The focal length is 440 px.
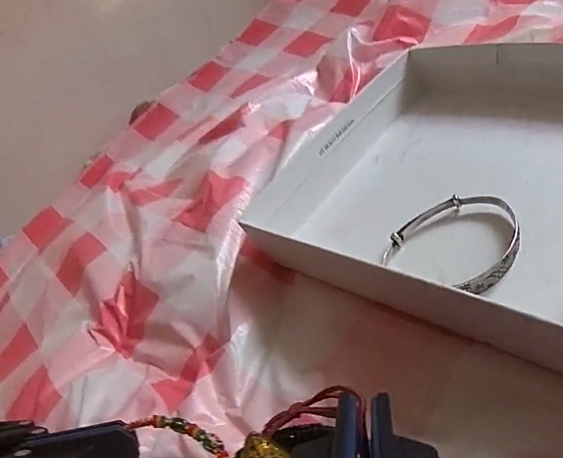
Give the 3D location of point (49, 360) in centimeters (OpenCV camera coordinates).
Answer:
(-18.1, 8.9, 29.3)

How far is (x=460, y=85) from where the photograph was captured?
0.274 m

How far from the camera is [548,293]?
0.145 meters

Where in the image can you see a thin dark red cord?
(323, 398)

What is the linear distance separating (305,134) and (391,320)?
0.190 m

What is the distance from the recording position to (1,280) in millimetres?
486

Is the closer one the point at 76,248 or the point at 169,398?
the point at 169,398

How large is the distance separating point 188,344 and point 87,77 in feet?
2.151

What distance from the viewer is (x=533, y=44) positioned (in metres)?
0.219

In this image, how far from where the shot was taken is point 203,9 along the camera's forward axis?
32.72 inches

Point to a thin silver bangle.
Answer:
[459, 243]

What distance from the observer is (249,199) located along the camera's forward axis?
0.318m

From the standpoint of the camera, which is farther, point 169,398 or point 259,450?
point 169,398

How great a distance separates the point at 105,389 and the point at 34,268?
0.246m

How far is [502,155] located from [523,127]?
2.7cm

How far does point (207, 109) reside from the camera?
1.927 feet

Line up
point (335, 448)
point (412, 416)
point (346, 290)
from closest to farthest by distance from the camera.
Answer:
point (335, 448) → point (412, 416) → point (346, 290)

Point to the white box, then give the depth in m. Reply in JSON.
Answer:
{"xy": [290, 243], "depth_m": 0.208}

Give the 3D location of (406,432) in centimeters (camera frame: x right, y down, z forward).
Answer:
(4.3, 7.2, 14.0)

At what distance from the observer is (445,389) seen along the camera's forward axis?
14.3 centimetres
